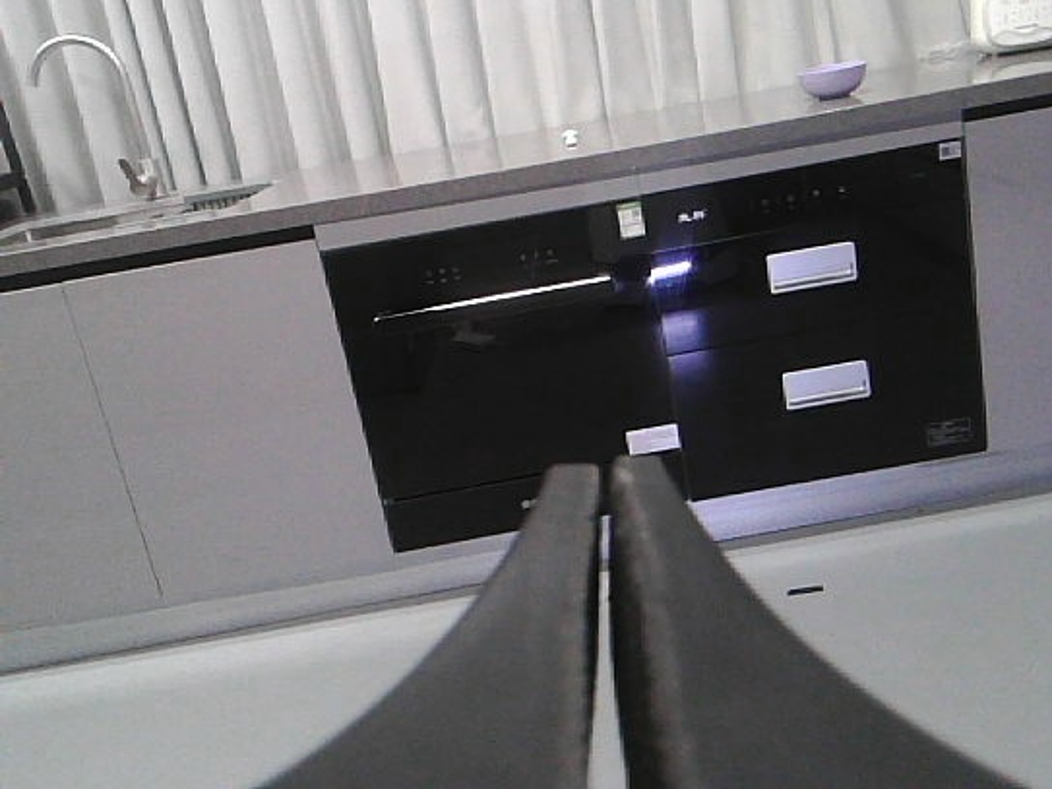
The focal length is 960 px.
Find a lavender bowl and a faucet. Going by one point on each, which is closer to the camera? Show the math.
Lavender bowl: pixel (835, 78), depth: about 179.5 cm
Faucet: pixel (142, 175), depth: about 213.0 cm
Depths: 179.5 < 213.0
Closer: lavender bowl
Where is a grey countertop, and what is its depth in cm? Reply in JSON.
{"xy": [487, 169], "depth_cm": 174.1}
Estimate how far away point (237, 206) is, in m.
1.79
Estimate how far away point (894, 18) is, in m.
2.25
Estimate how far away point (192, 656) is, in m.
1.85
